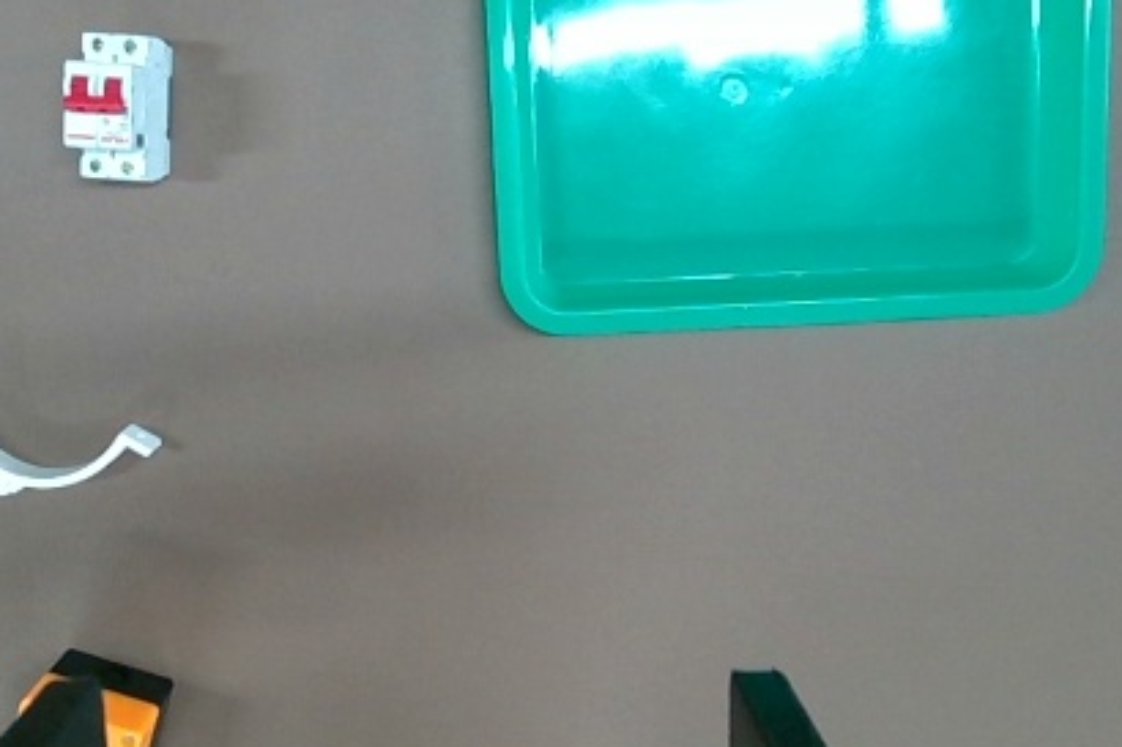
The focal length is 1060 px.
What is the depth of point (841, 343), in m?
0.616
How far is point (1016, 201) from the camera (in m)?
0.600
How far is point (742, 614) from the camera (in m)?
0.643
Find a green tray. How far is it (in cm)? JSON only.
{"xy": [800, 58], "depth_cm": 59.3}
